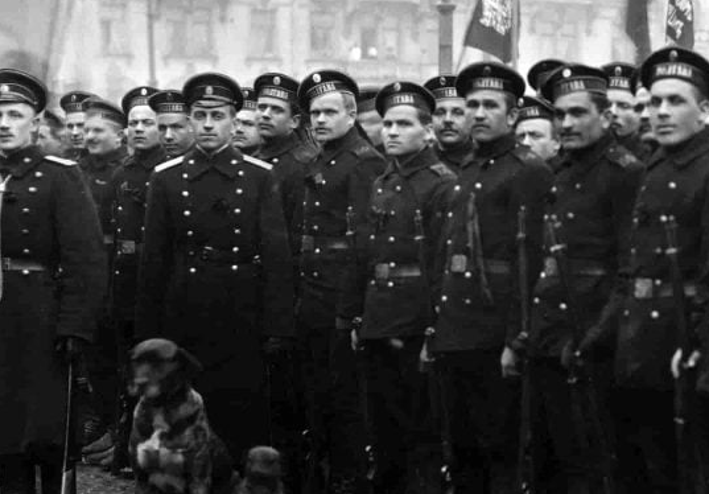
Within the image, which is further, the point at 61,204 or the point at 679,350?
the point at 61,204

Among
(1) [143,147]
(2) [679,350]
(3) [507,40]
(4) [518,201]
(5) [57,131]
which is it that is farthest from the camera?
(3) [507,40]

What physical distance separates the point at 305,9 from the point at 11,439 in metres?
54.1

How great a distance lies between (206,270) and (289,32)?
53121 millimetres

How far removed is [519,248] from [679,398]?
4.99 feet

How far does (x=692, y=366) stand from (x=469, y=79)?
94.2 inches

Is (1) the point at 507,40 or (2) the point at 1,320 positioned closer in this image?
(2) the point at 1,320

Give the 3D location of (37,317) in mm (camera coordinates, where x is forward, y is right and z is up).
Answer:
(8670, -1544, -344)

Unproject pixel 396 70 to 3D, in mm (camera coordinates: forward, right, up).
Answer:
(62859, 1504, 6271)

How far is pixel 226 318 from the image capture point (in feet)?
30.6

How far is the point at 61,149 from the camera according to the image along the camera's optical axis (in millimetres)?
14134

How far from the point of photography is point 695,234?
7252 millimetres

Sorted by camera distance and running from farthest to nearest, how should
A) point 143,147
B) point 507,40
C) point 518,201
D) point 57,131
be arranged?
point 507,40, point 57,131, point 143,147, point 518,201

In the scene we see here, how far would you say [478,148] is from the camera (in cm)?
879

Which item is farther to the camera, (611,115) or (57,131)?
(57,131)

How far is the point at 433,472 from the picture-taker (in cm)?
923

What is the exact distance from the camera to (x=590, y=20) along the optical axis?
6329 centimetres

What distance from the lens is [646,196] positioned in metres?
7.40

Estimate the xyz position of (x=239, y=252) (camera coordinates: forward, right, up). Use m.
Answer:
(9.38, -0.61, -0.03)

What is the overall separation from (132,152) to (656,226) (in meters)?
6.20

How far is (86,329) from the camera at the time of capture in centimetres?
863

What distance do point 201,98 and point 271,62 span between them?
175 feet

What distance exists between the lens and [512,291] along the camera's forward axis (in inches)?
332
